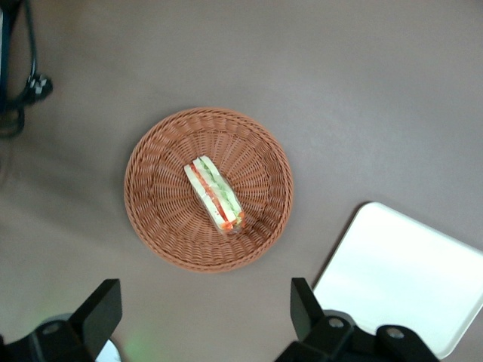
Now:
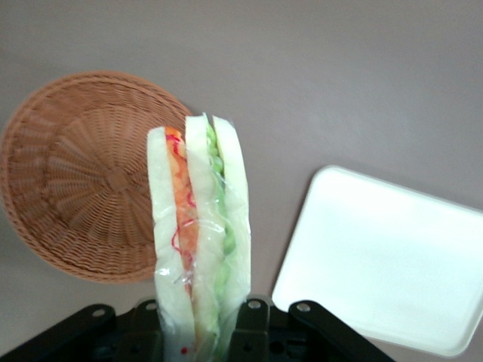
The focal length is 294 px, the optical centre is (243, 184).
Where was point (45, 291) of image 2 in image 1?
[131, 270]
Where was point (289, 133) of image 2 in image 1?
[346, 172]
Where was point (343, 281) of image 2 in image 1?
[366, 291]
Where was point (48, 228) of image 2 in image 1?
[151, 222]
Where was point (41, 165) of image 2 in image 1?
[152, 170]
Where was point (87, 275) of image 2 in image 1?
[179, 263]
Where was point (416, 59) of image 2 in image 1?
[450, 129]
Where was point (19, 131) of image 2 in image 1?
[148, 144]
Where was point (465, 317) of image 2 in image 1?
[453, 331]
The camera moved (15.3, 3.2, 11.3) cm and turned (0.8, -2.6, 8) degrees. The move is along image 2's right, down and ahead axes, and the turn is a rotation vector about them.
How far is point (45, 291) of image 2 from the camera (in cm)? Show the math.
In image 1: (131, 270)
Lens distortion: small
Without the rotation = (131, 270) rotated by (-0.8, 2.6, -8) degrees = (159, 287)
Parallax in x = 159 - 45 = 114 px
Pixels from centre = 159 - 243 = -84 px
Depth = (focal length * move right - pixels from centre * move ahead) / parallax = (294 * 15.3 - (-84) * 11.3) / 114 = (4498.2 - (-949.2)) / 114 = 5447.4 / 114 = 47.8 cm
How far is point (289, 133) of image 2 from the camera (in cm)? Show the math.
In image 1: (346, 172)
Lens distortion: small
Without the rotation = (346, 172) rotated by (-0.8, 2.6, -8) degrees = (359, 161)
Parallax in x = 359 - 289 = 70 px
Pixels from centre = 359 - 243 = 116 px
Depth = (focal length * move right - pixels from centre * move ahead) / parallax = (294 * 15.3 - 116 * 11.3) / 70 = (4498.2 - 1310.8) / 70 = 3187.4 / 70 = 45.5 cm
